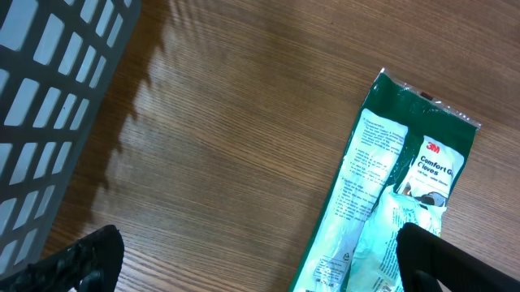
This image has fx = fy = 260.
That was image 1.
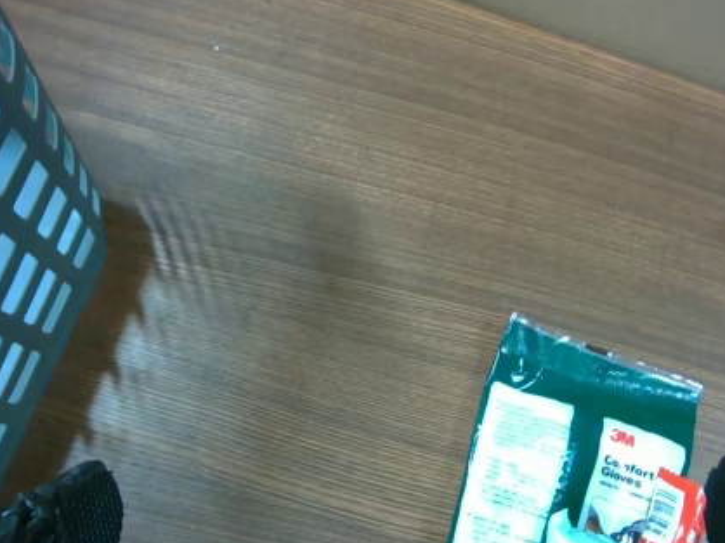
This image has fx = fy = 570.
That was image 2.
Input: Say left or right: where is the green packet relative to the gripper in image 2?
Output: right
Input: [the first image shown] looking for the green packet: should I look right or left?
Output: right
